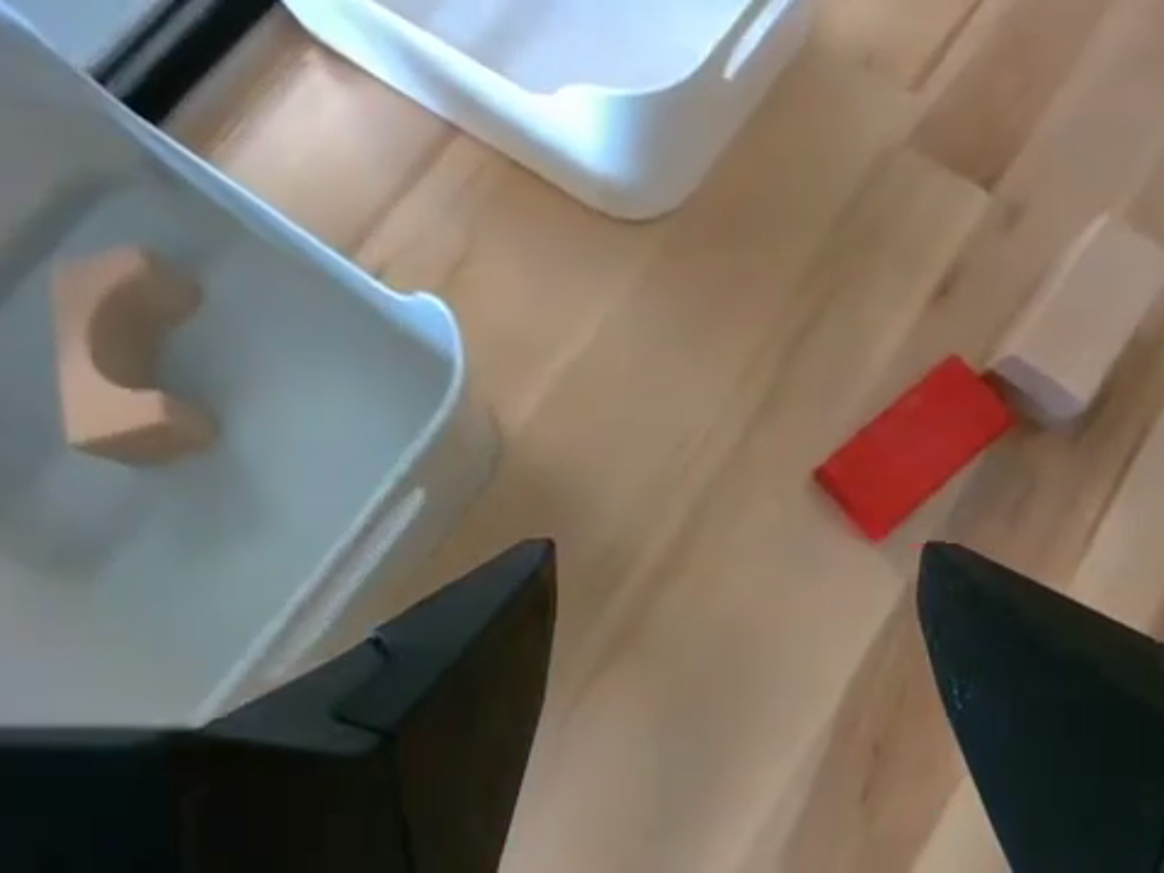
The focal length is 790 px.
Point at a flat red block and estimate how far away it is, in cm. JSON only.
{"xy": [915, 447], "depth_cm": 25.1}
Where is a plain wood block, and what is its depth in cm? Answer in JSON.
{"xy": [1082, 316], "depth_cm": 24.5}
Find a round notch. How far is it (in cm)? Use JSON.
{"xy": [122, 364], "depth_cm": 25.4}
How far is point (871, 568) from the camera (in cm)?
25.7
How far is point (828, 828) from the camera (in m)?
0.237
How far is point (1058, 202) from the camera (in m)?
0.289
